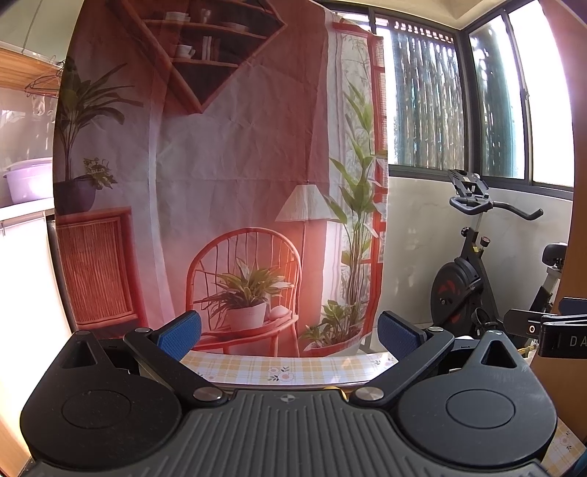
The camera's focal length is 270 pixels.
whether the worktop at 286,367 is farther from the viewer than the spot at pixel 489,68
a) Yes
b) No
b) No
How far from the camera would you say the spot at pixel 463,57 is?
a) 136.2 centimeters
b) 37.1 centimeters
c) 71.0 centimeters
a) 136.2 centimeters
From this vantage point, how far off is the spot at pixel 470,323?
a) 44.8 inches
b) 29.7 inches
a) 44.8 inches
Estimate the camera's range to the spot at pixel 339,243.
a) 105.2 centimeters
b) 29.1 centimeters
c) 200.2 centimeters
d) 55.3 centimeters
a) 105.2 centimeters
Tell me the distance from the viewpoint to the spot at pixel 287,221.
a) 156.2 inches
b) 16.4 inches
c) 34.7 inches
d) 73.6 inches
c) 34.7 inches
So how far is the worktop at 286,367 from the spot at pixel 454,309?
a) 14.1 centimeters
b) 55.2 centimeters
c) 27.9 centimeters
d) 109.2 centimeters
d) 109.2 centimeters
